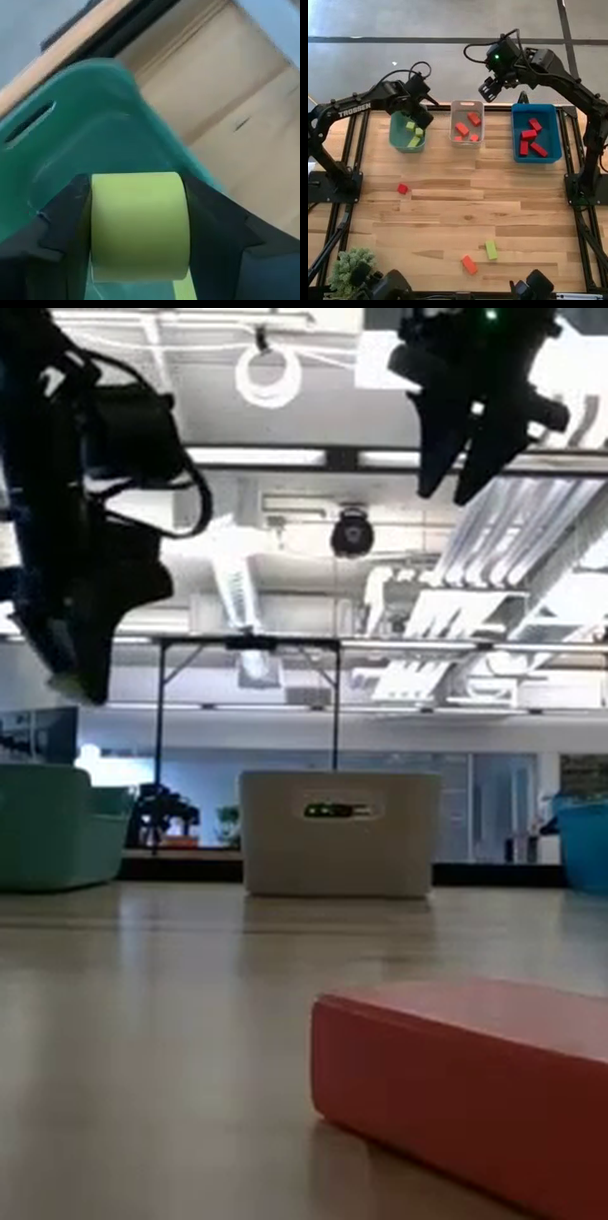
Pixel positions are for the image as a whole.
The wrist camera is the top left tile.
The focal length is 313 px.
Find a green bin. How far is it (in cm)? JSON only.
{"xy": [10, 164], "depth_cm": 22.9}
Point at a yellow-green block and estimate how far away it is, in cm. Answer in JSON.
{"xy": [137, 224], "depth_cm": 8.1}
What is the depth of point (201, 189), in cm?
9.2
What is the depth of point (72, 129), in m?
0.25
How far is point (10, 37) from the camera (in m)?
1.21
